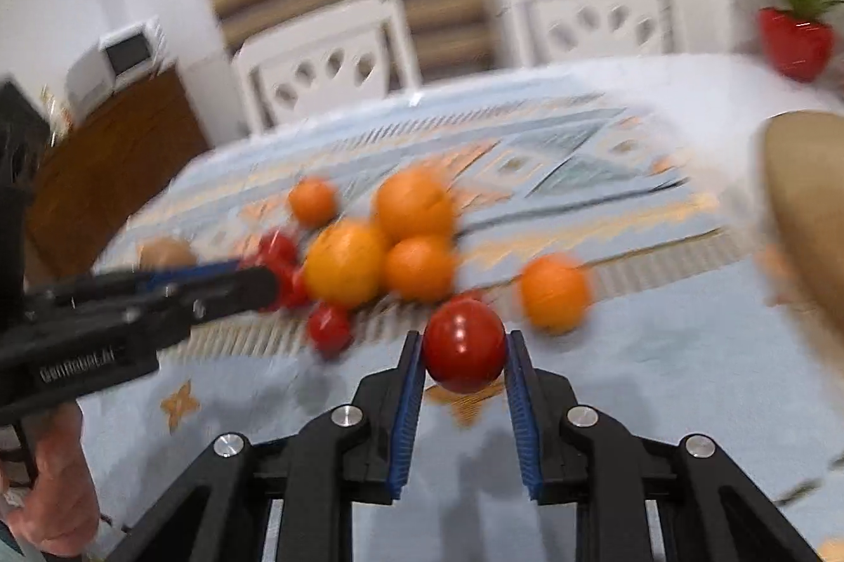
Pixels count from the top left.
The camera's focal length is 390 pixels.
- I'm about to grab the mandarin @ (554, 289). How wide is it? Round it.
- 3cm
- Depth-wise, which is further back, the tomato @ (462, 338) or the mandarin @ (554, 289)?
A) the tomato
B) the mandarin
- B) the mandarin
- Please compute the straight-line distance between the tomato @ (462, 338) and the mandarin @ (554, 289).
A) 9cm
B) 12cm
C) 6cm
- A) 9cm
